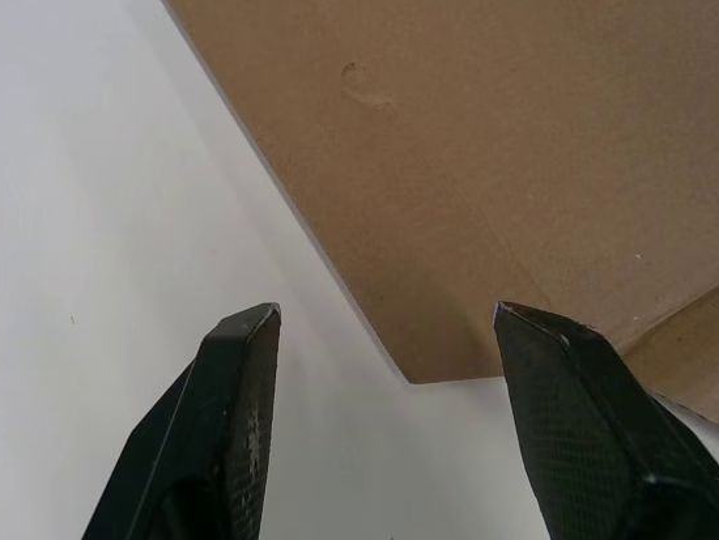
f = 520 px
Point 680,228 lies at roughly 11.6 centimeters from the camera.
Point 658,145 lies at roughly 12.3 centimeters from the camera.
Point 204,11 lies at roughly 16.4 centimeters from the camera.
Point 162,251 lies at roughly 15.0 centimeters from the camera.
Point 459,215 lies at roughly 12.6 centimeters from the camera.
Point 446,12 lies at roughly 14.5 centimeters from the camera.
